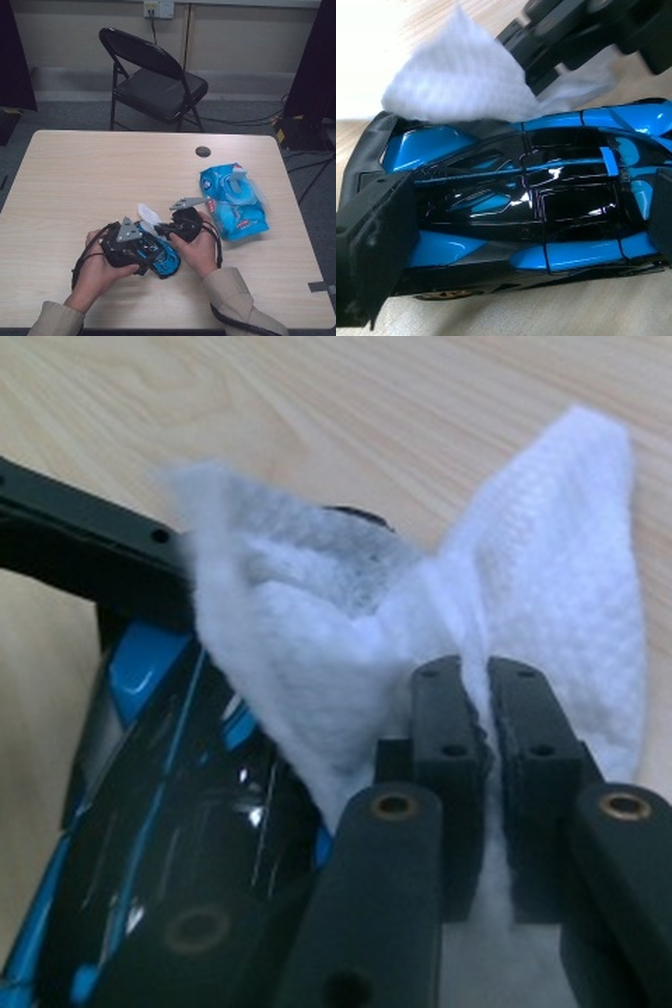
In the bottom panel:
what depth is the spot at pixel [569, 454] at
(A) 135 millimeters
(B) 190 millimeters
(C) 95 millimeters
A
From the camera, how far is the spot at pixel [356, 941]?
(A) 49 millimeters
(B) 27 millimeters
A
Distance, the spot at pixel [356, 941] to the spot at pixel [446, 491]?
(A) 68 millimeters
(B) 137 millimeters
B
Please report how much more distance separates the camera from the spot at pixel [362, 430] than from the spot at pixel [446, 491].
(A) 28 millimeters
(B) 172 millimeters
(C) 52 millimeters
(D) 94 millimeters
A
